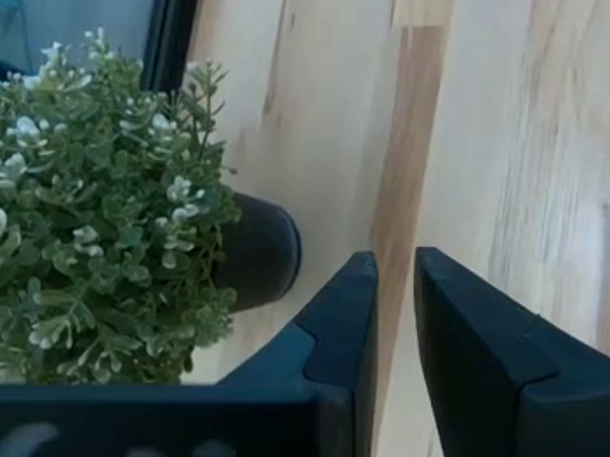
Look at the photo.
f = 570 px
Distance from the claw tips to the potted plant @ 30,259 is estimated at 0.145 m.
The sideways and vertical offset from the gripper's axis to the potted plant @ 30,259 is 0.118 m left and 0.038 m down.
